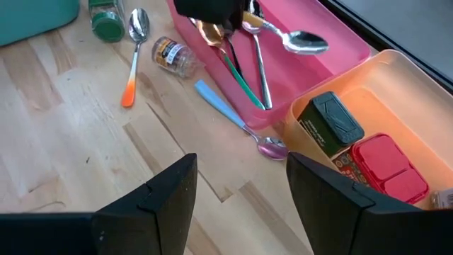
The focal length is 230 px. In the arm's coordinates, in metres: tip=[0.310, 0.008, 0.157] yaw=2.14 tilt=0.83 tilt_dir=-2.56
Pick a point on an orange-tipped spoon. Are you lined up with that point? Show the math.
Orange-tipped spoon: at (139, 21)
Where the gripper would land if it went straight down: (235, 210)
Error right in the image: about -0.148 m
Error up in the image: about 0.272 m
Image right, in the arm's axes = (cos(yaw), sin(yaw)) = (cos(2.14), sin(2.14)) = (-0.539, 0.842)
Image up, in the arm's axes = (-sin(yaw), cos(yaw)) = (-0.842, -0.539)
Move = error right * image right + error up * image up = -0.148 * (-0.539, 0.842) + 0.272 * (-0.842, -0.539) = (-0.149, -0.271) m
Target = tip + move = (0.310, 0.008) + (-0.149, -0.271) = (0.161, -0.263) m
Distance to move = sqrt((-0.149)^2 + (-0.271)^2) = 0.309 m
Lined up (within 0.02 m)? 0.309 >= 0.02, so no
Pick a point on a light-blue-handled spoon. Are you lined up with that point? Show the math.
Light-blue-handled spoon: at (272, 149)
Where the gripper would land if it went straight down: (235, 210)
Error right in the image: about 0.046 m
Error up in the image: about 0.070 m
Image right, in the arm's axes = (cos(yaw), sin(yaw)) = (cos(2.14), sin(2.14)) = (-0.539, 0.842)
Image up, in the arm's axes = (-sin(yaw), cos(yaw)) = (-0.842, -0.539)
Move = error right * image right + error up * image up = 0.046 * (-0.539, 0.842) + 0.070 * (-0.842, -0.539) = (-0.084, 0.001) m
Target = tip + move = (0.310, 0.008) + (-0.084, 0.001) = (0.226, 0.009) m
Distance to move = sqrt((-0.084)^2 + 0.001^2) = 0.084 m
Lined up (within 0.02 m)? 0.084 >= 0.02, so no
